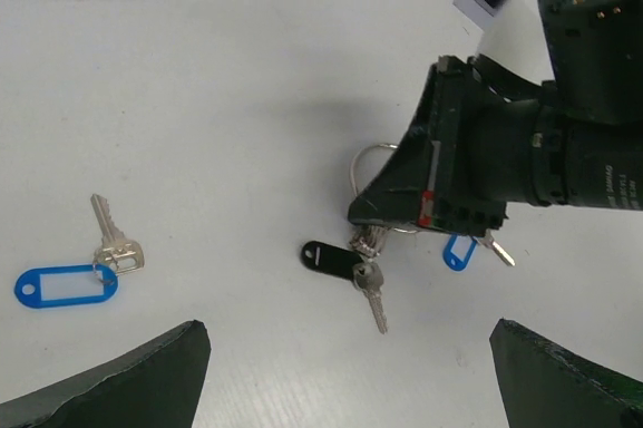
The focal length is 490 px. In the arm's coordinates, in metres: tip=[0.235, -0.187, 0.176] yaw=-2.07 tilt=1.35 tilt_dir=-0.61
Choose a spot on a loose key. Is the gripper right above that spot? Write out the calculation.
Loose key: pixel (110, 229)
Where the gripper would land: (236, 411)
Offset right in the picture ~ -0.086 m
Offset up in the picture ~ 0.098 m
Picture right, in the arm's axes = (cos(yaw), sin(yaw)) = (cos(-2.07), sin(-2.07)) = (-0.479, -0.878)
Picture up, in the arm's axes = (-sin(yaw), cos(yaw)) = (0.878, -0.479)
Move = offset right * picture right + offset up * picture up = -0.086 * (-0.479, -0.878) + 0.098 * (0.878, -0.479) = (0.127, 0.029) m
New position = tip + move = (0.235, -0.187) + (0.127, 0.029) = (0.362, -0.158) m
Distance to move = sqrt(0.127**2 + 0.029**2) = 0.130 m
Lined up (within 0.02 m)? 0.130 >= 0.02, so no
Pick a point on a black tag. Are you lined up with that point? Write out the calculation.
Black tag: pixel (330, 258)
Where the gripper would land: (236, 411)
Offset right in the picture ~ 0.052 m
Offset up in the picture ~ 0.108 m
Picture right, in the arm's axes = (cos(yaw), sin(yaw)) = (cos(-2.07), sin(-2.07)) = (-0.479, -0.878)
Picture up, in the arm's axes = (-sin(yaw), cos(yaw)) = (0.878, -0.479)
Move = offset right * picture right + offset up * picture up = 0.052 * (-0.479, -0.878) + 0.108 * (0.878, -0.479) = (0.070, -0.097) m
New position = tip + move = (0.235, -0.187) + (0.070, -0.097) = (0.305, -0.284) m
Distance to move = sqrt(0.070**2 + (-0.097)**2) = 0.120 m
Lined up (within 0.02 m)? 0.120 >= 0.02, so no
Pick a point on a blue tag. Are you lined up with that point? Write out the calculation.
Blue tag: pixel (62, 284)
Where the gripper would land: (236, 411)
Offset right in the picture ~ -0.102 m
Offset up in the picture ~ 0.058 m
Picture right, in the arm's axes = (cos(yaw), sin(yaw)) = (cos(-2.07), sin(-2.07)) = (-0.479, -0.878)
Picture up, in the arm's axes = (-sin(yaw), cos(yaw)) = (0.878, -0.479)
Move = offset right * picture right + offset up * picture up = -0.102 * (-0.479, -0.878) + 0.058 * (0.878, -0.479) = (0.100, 0.062) m
New position = tip + move = (0.235, -0.187) + (0.100, 0.062) = (0.335, -0.125) m
Distance to move = sqrt(0.100**2 + 0.062**2) = 0.118 m
Lined up (within 0.02 m)? 0.118 >= 0.02, so no
